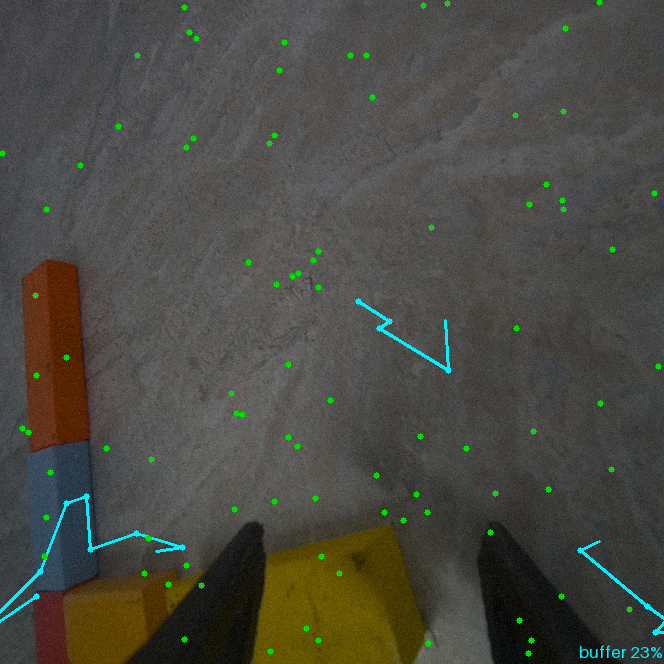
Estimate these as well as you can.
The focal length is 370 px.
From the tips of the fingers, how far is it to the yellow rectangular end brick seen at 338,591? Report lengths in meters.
0.020 metres.
